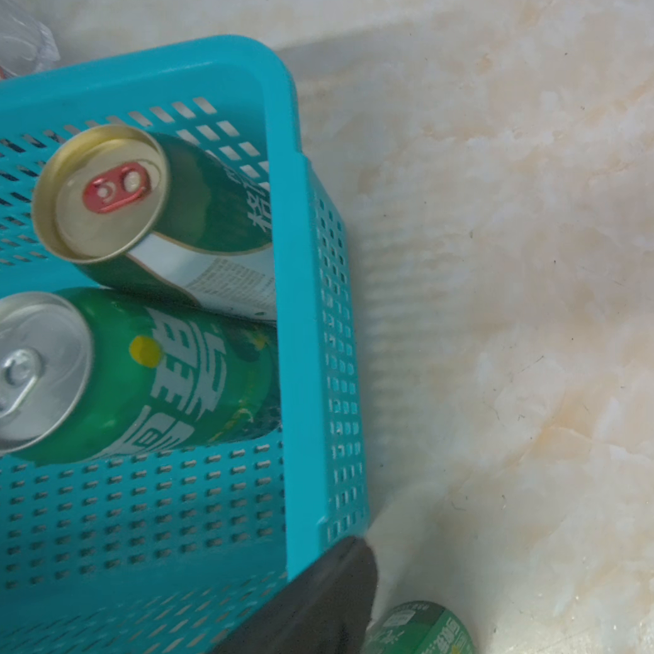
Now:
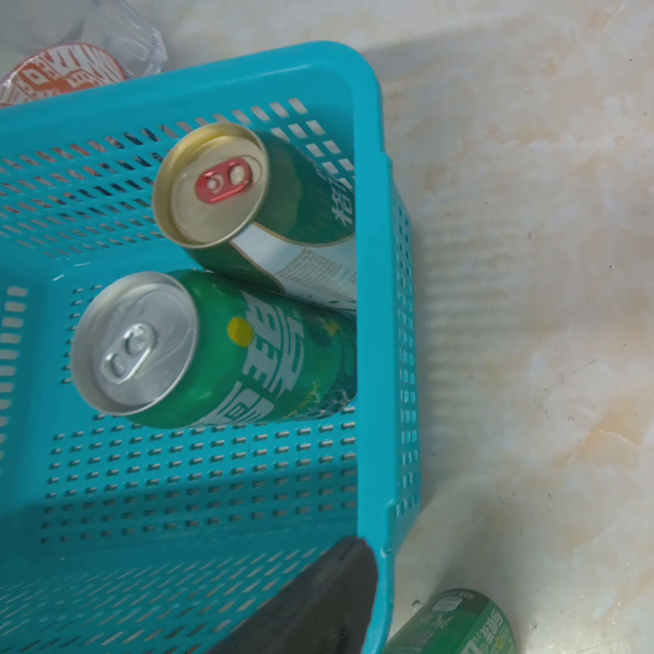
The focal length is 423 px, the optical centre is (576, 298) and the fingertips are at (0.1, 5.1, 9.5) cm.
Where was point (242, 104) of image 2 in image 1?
[139, 105]
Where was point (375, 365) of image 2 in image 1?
[298, 377]
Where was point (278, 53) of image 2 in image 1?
[175, 49]
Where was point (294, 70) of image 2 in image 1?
[196, 67]
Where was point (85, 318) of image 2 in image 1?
out of view
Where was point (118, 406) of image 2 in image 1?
[0, 442]
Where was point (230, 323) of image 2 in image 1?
[133, 343]
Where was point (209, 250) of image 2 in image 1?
[103, 265]
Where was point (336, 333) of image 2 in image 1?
[265, 347]
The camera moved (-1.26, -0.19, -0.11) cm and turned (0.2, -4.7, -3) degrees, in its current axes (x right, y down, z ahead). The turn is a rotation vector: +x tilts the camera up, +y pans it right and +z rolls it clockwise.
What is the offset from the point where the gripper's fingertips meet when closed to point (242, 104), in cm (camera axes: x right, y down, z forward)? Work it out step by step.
Same point in image 1: (139, 105)
Lens distortion: small
Without the rotation = (139, 105) rotated by (-0.2, 4.7, 3) degrees = (215, 101)
Parallax in x = 215 − 242 = -27 px
Pixels from centre = 215 − 576 = -361 px
Depth = (focal length × move right − pixels from centre × move ahead) ÷ parallax = (423 × (-1.26) − (-361) × (-0.11)) ÷ (-27) = (-532.98 − 39.71) ÷ (-27) = -572.69 ÷ (-27) = 21.2 cm
Right of the camera ≈ -16.8 cm
Down from the camera ≈ -9.1 cm
Offset = (right, down, depth) − fingertips = (-16.8, -9.1, 21.2) − (0.1, 5.1, 9.5) = (-16.9, -14.2, 11.7) cm
Would the fingertips close on that exact spot? no
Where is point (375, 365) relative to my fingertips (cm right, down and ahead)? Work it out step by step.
Same point in image 1: (298, 377)
Lens distortion: small
Without the rotation = (298, 377) rotated by (-0.2, 4.7, 3) degrees = (342, 362)
Parallax in x = 342 − 375 = -33 px
Pixels from centre = 342 − 576 = -234 px
Depth = (focal length × move right − pixels from centre × move ahead) ÷ parallax = (423 × (-1.26) − (-234) × (-0.11)) ÷ (-33) = (-532.98 − 25.74) ÷ (-33) = -558.72 ÷ (-33) = 16.9 cm
Right of the camera ≈ -8.0 cm
Down from the camera ≈ 2.5 cm
Offset = (right, down, depth) − fingertips = (-8.0, 2.5, 16.9) − (0.1, 5.1, 9.5) = (-8.1, -2.6, 7.4) cm
Would the fingertips close on that exact spot? no
